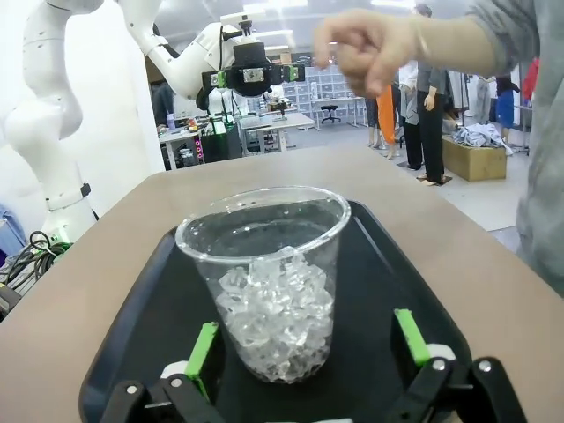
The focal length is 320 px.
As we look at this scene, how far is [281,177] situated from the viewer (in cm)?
61.1

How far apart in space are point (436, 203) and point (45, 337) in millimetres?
520

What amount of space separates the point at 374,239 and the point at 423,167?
3558 mm

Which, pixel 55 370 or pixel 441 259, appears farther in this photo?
pixel 441 259

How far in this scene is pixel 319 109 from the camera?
614.0cm

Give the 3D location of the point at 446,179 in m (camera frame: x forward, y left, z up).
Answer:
(3.100, -1.796, 0.465)

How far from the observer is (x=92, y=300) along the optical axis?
30.0 cm

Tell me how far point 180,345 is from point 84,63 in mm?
1795

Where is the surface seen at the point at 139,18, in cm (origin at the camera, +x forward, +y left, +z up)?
(49.4, 28.5, 40.9)

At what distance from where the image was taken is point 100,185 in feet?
5.320

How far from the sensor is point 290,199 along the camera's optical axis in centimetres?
19.8

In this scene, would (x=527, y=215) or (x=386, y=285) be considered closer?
(x=386, y=285)

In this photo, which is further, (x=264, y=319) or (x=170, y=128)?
(x=170, y=128)

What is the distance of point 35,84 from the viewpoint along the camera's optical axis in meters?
0.497

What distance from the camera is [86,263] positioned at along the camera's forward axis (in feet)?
1.250

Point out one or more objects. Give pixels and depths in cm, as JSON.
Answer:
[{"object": "cup", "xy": [269, 282], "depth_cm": 14.1}]

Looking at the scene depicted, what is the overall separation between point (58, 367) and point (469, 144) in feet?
12.332

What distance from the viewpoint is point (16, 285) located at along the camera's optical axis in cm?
51.8
